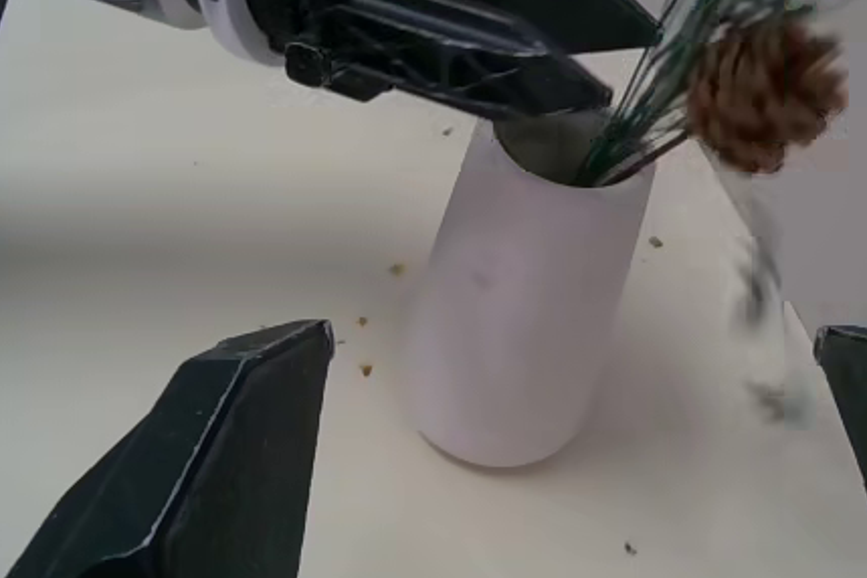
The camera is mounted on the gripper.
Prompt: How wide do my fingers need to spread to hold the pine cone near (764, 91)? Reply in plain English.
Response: Best guess: 3.9 centimetres.

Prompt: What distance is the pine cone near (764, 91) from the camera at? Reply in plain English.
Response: I'd say 21.3 centimetres.

